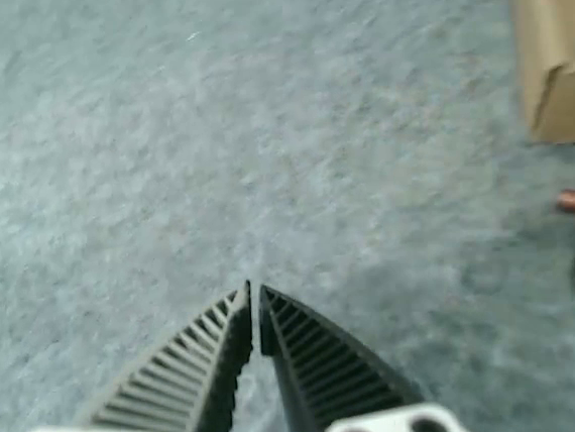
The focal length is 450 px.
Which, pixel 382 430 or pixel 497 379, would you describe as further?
pixel 497 379

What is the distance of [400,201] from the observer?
17.6 centimetres

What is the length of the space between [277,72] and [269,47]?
0.65 inches

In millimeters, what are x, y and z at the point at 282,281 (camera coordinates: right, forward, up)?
(-2, 178, -25)

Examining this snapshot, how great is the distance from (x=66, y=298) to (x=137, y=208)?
0.165 ft

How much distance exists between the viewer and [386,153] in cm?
18.5

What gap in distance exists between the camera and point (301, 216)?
18.6cm

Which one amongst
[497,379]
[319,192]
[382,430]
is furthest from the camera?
[319,192]

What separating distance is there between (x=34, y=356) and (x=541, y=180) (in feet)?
0.70

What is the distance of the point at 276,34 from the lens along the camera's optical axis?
22.8 cm

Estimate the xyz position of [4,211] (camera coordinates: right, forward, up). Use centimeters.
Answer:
(-14.4, 23.6, 0.2)

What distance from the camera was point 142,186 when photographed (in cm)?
21.8

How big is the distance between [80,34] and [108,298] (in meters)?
0.17

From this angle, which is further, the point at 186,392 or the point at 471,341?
the point at 471,341

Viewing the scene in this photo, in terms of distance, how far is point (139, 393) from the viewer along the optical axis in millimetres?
83

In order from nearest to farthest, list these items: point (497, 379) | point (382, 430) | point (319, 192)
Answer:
point (382, 430), point (497, 379), point (319, 192)

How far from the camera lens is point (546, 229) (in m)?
0.16

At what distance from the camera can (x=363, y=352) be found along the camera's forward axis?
0.307ft

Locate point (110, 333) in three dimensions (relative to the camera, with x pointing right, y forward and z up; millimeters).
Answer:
(-74, 192, -49)

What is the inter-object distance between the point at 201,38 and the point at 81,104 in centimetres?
7.5

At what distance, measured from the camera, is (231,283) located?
0.606 feet

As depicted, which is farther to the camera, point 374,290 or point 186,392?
point 374,290

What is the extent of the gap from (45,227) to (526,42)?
22.8 cm
